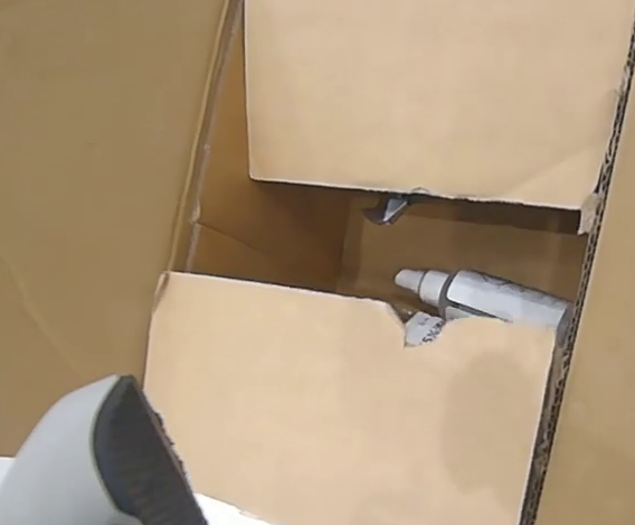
Quick one: pixel <267, 410> or pixel <218, 264>, which is farther out from the camera?
pixel <218, 264>

Quick one: pixel <514, 191> or pixel <69, 206>, which is farther out from the camera?
pixel <69, 206>

Quick one: pixel <386, 359> or pixel <545, 268>, which is farther out from the camera?
pixel <545, 268>

At what distance from the camera does pixel <229, 455> appear? Give it in millimeters. Number only.
295

Distance between pixel <267, 410> and pixel <545, 268> please
Give it in millimeters. Number only.
218

